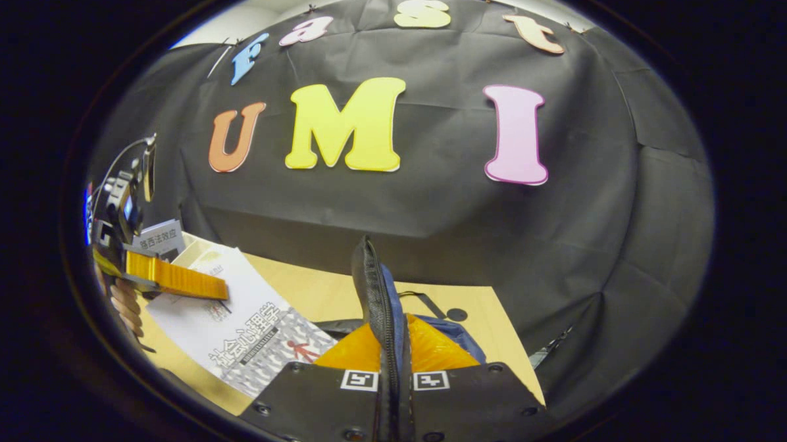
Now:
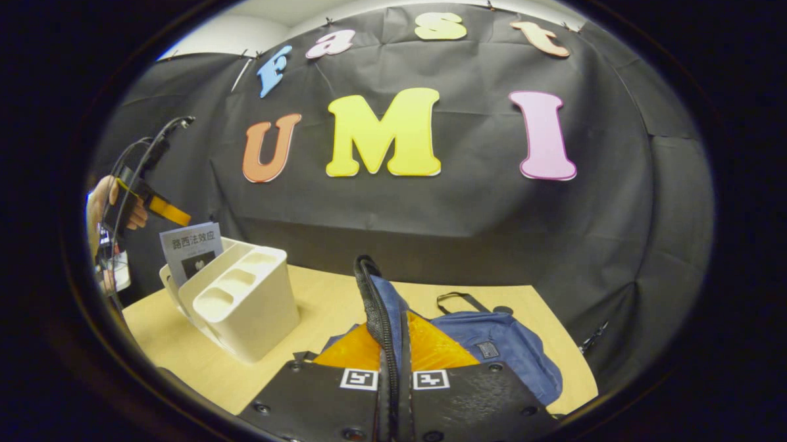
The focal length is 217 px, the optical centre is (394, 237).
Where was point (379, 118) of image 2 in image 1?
[340, 109]
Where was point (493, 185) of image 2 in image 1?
[453, 184]
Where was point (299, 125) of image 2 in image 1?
[263, 114]
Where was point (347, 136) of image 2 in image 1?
[307, 126]
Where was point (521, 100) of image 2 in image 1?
[496, 95]
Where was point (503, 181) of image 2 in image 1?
[465, 181]
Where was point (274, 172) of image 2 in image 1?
[236, 162]
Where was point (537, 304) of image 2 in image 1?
[494, 308]
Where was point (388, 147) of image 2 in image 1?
[347, 140]
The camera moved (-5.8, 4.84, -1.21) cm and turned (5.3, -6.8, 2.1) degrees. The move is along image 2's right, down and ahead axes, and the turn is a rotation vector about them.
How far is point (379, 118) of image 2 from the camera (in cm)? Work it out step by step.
Same point in image 1: (340, 109)
Lens distortion: too large to triangulate
Depth ≈ 56.9 cm
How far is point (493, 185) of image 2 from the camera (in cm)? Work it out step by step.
Same point in image 1: (453, 184)
Lens distortion: too large to triangulate
Depth ≈ 53.3 cm
